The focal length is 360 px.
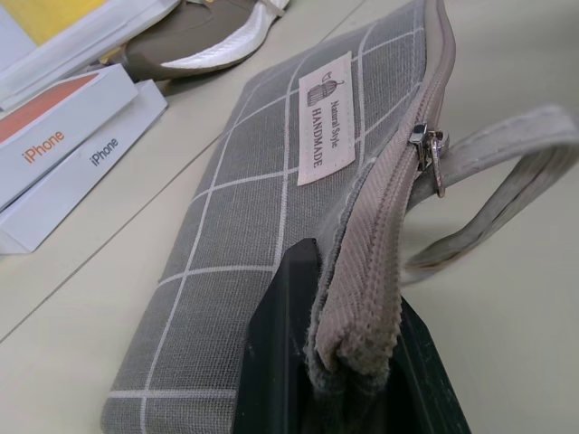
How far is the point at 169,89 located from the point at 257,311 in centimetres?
34.7

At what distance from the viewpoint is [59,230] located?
0.23 metres

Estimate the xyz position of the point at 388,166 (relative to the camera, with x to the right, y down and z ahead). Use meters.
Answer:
(0.021, -0.011, 0.074)

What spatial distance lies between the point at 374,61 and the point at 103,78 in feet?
0.71

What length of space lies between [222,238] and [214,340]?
0.04 meters

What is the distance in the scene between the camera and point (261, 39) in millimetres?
357

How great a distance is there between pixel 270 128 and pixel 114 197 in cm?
13.8

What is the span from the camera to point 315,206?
11.3 cm

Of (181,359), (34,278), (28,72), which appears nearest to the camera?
(181,359)

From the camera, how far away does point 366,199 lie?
0.07 m

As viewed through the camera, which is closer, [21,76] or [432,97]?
[432,97]

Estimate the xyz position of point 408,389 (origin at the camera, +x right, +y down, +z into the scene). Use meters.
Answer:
(0.019, 0.026, 0.055)

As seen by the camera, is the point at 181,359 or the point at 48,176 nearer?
the point at 181,359

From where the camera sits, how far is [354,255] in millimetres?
63

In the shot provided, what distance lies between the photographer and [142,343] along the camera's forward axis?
115mm

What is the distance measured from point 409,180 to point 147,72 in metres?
0.32

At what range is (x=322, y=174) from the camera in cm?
11.9

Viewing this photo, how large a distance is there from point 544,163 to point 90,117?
0.27m

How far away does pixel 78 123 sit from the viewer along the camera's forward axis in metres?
0.25

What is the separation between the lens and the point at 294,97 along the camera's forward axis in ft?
0.50

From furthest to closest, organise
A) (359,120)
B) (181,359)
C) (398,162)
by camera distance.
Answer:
(359,120)
(181,359)
(398,162)

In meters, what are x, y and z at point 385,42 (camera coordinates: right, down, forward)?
(0.036, -0.065, 0.131)

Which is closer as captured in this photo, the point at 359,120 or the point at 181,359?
the point at 181,359
